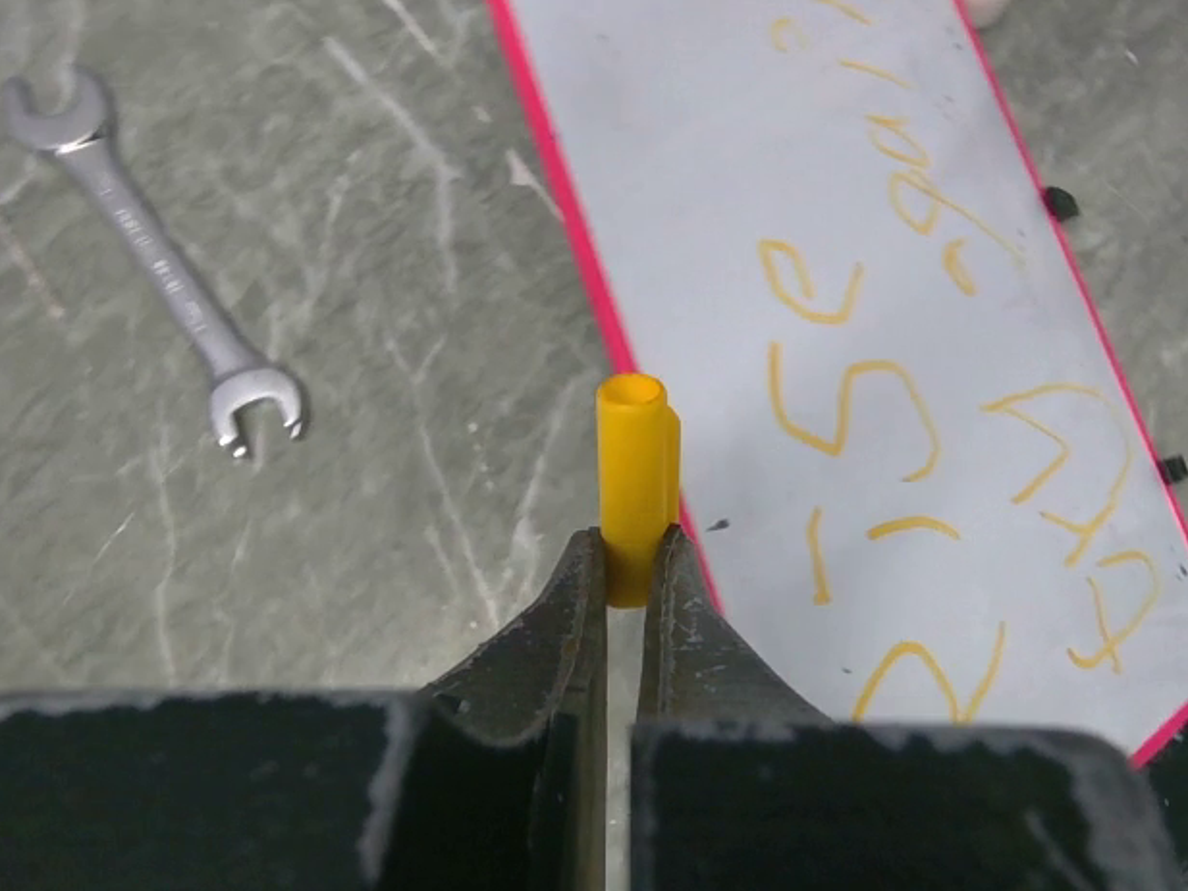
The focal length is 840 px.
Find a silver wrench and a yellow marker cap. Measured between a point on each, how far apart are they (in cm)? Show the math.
Silver wrench: at (68, 134), depth ≈ 40.3 cm
Yellow marker cap: at (629, 402), depth ≈ 12.5 cm
Difference in the image plane ≈ 32.7 cm
Depth difference = 40.3 − 12.5 = 27.8 cm
Straight-line distance = √(difference in the image plane² + depth difference²) = √(32.7² + 27.8²) = 42.9 cm
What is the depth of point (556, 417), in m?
0.42
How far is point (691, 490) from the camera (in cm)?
24.4
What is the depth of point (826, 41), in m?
0.36
